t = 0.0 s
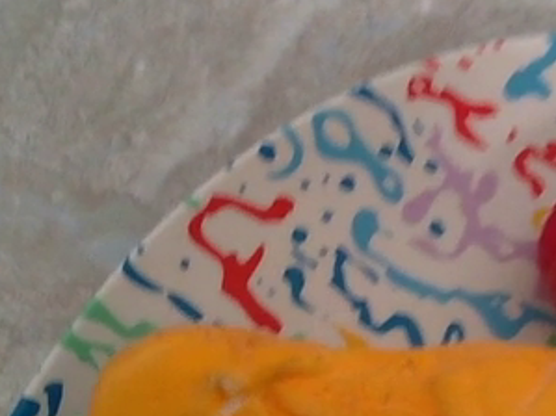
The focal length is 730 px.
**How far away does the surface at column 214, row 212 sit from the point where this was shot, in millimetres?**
It's 125 millimeters away.

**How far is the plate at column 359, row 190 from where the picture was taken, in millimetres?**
I'd estimate 131 millimeters.

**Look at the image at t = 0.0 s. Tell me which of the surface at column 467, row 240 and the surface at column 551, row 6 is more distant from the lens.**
The surface at column 551, row 6, it's more distant.

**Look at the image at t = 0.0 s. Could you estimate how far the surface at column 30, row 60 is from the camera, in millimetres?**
Estimated at 147 millimeters.

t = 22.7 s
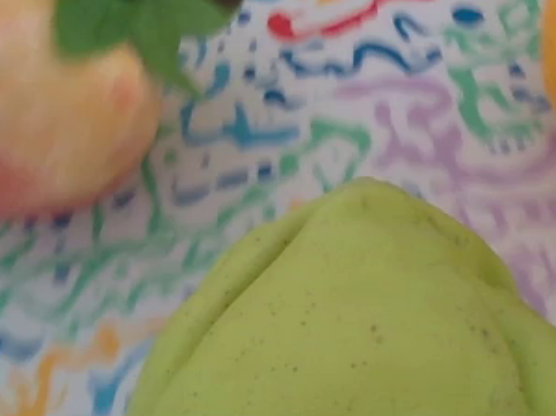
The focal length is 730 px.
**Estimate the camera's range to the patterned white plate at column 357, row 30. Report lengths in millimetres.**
About 150 millimeters.

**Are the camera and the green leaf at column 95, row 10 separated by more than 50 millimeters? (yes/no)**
Yes.

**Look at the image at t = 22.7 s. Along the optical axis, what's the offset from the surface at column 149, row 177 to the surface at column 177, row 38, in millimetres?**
Estimated -24 millimeters.

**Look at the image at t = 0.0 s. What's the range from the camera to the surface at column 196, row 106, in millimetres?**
145 millimeters from the camera.

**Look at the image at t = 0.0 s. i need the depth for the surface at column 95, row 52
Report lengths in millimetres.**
I'd estimate 148 millimeters.

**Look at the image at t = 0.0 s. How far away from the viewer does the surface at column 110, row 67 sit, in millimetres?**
Around 147 millimeters.

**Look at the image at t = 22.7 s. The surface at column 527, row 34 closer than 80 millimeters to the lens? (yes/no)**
No.

